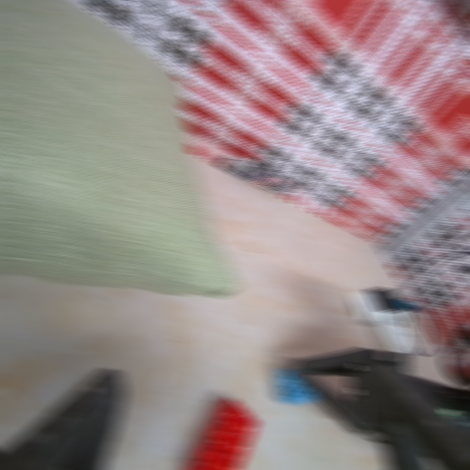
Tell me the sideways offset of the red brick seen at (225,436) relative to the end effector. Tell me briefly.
Best guess: 0.017 m left.
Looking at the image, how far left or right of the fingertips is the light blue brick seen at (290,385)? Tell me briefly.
About 0.051 m right, I think.
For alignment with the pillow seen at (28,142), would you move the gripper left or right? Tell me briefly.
For the pillow seen at (28,142), it's left.
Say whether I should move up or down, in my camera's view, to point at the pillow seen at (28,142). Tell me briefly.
Up.
